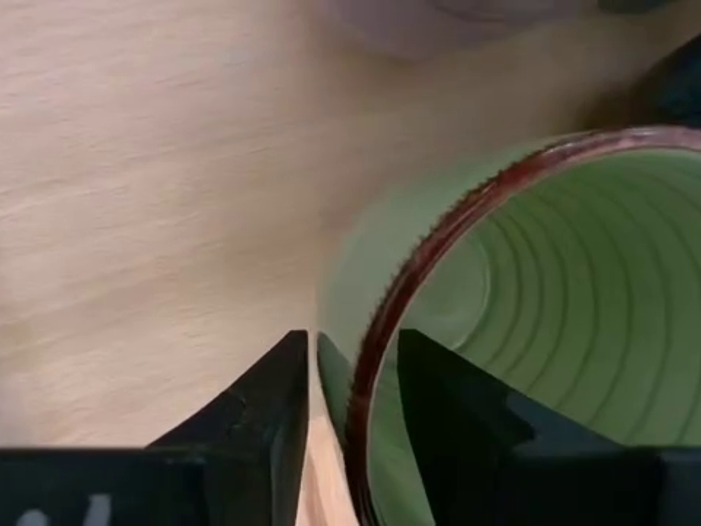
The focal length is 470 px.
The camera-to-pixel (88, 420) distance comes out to 0.16 metres.
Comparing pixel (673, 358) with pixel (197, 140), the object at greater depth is pixel (197, 140).
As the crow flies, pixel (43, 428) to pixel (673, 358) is 0.19 metres.
